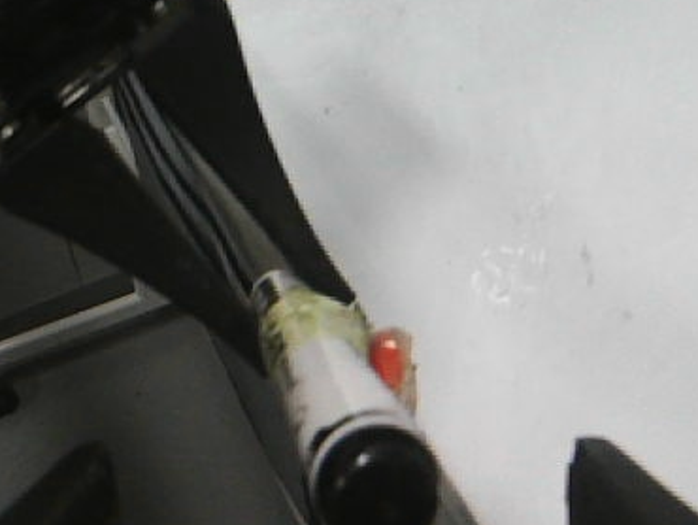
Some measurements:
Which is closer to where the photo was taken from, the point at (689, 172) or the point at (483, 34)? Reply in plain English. Measured from the camera, the closer of the point at (689, 172) and the point at (483, 34) is the point at (689, 172).
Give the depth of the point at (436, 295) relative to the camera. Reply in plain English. The camera sees the point at (436, 295) at a depth of 289 mm.
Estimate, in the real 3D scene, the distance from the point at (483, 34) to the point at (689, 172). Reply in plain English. The estimated distance from the point at (689, 172) to the point at (483, 34) is 90 mm.
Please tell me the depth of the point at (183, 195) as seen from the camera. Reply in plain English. From where the picture was taken, the point at (183, 195) is about 201 mm away.
